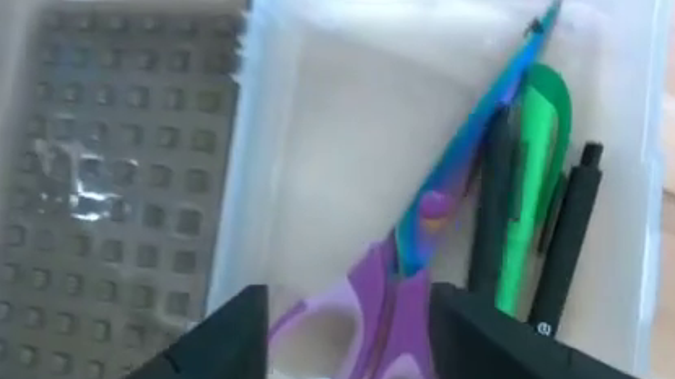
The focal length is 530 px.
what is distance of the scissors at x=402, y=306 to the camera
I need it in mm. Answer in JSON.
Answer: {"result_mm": 188}
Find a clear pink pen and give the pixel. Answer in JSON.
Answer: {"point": null}
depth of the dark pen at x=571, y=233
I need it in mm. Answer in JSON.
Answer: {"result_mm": 185}
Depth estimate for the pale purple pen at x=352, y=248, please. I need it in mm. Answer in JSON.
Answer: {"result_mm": null}
